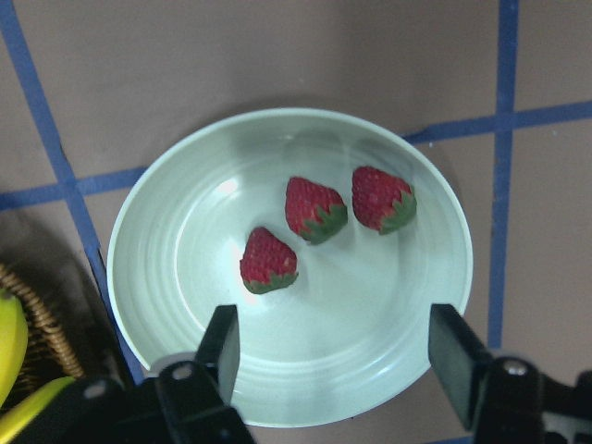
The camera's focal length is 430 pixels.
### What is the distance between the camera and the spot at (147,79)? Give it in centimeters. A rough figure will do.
About 21 cm.

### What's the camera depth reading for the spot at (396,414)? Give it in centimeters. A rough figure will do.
That's 31 cm.

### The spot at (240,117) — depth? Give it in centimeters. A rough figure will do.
That's 20 cm.

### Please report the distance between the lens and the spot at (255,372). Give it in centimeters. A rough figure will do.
Around 27 cm.

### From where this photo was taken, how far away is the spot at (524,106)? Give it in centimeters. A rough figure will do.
Depth: 23 cm.

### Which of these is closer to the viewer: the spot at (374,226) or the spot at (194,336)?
It looks like the spot at (374,226) is nearer.

